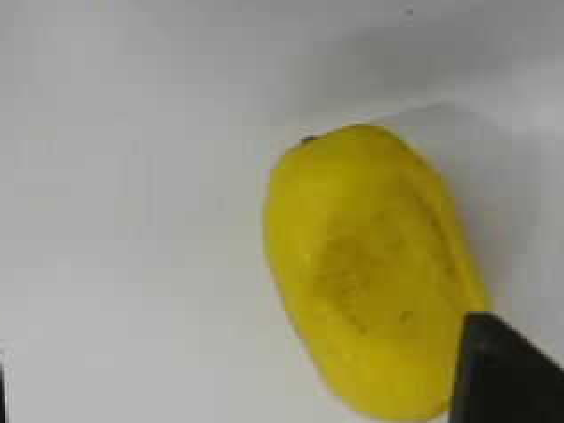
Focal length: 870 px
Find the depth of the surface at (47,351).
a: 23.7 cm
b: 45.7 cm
a: 23.7 cm
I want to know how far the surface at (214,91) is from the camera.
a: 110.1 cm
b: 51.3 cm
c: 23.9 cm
c: 23.9 cm
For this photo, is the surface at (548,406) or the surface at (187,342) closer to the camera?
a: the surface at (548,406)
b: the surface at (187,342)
a: the surface at (548,406)
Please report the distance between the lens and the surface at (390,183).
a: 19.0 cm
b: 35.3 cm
a: 19.0 cm
